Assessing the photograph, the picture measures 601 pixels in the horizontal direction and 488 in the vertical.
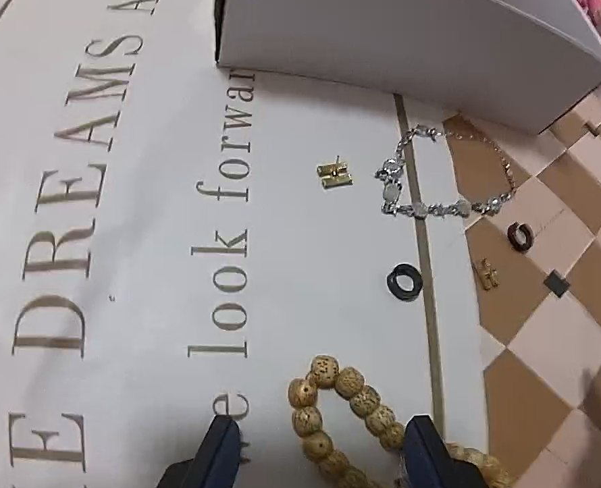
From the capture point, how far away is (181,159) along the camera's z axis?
152 millimetres

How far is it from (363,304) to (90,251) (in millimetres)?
98

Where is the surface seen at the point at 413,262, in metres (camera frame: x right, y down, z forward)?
(0.044, 0.007, 0.156)

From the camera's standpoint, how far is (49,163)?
140 millimetres

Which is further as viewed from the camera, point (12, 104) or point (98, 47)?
point (98, 47)

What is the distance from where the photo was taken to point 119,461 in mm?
107

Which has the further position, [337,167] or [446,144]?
[446,144]

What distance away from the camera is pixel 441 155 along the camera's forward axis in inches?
7.16

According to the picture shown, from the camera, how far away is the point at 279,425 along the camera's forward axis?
0.123m

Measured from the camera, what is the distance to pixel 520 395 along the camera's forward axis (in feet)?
0.476

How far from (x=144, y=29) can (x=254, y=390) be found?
17.5 centimetres

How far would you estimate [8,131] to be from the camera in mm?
141

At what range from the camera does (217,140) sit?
0.518 ft

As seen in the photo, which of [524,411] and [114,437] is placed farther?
[524,411]

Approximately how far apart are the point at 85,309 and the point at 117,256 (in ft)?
0.069

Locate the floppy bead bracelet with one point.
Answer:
(340,432)

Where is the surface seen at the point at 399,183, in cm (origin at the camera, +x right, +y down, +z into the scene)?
(4.0, -2.6, 16.7)

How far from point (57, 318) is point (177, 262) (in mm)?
46
